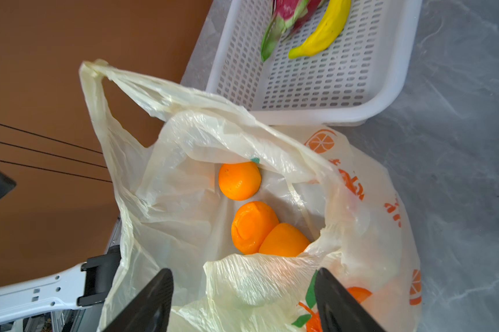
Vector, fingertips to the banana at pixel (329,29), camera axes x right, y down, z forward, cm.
(13.3, -24.8, 20.2)
